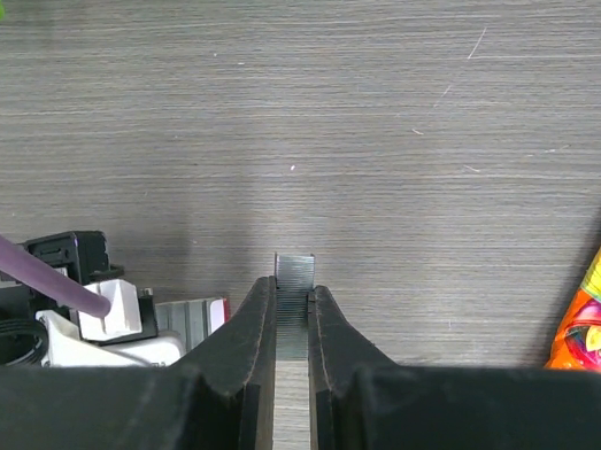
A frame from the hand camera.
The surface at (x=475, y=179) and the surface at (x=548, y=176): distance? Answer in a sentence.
The real-world distance between the surface at (x=475, y=179) and the surface at (x=548, y=176) is approximately 53 millimeters.

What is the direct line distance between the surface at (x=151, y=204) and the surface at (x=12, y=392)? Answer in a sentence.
The actual distance between the surface at (x=151, y=204) and the surface at (x=12, y=392) is close to 323 millimeters.

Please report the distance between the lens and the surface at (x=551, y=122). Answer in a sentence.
The surface at (x=551, y=122) appears at a camera distance of 330 millimeters.

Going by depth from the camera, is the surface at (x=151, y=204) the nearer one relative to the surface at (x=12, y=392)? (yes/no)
no

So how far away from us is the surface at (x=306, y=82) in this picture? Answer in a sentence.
From the lens, the surface at (x=306, y=82) is about 344 millimeters away.

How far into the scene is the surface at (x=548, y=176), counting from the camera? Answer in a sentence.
Relative to the camera, the surface at (x=548, y=176) sits at a depth of 326 millimeters.

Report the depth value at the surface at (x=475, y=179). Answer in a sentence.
The estimated depth of the surface at (x=475, y=179) from the camera is 329 millimeters.

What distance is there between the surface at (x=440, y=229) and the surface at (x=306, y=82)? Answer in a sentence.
Measured in 3D, the distance from the surface at (x=440, y=229) to the surface at (x=306, y=82) is 149 millimeters.

